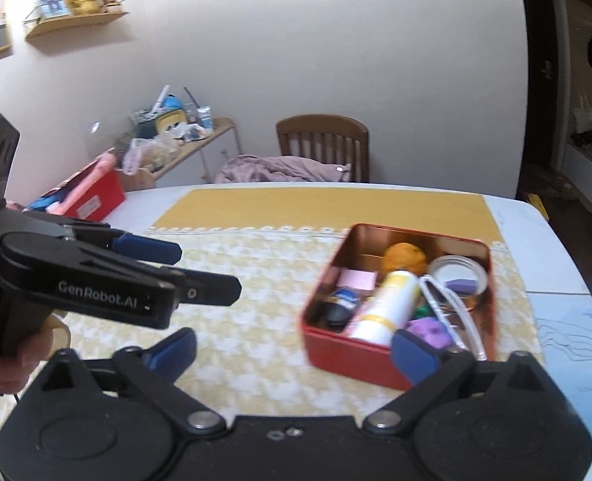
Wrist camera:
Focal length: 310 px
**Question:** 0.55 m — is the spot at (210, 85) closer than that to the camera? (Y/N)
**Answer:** N

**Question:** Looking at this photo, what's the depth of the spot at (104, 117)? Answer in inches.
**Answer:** 37.6 in

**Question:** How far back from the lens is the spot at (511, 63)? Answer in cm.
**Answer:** 83.6 cm

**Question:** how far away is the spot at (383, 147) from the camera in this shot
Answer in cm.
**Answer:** 122.8 cm

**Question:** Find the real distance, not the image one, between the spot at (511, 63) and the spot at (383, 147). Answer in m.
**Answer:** 0.701 m

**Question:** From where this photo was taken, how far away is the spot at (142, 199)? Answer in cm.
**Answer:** 79.1 cm

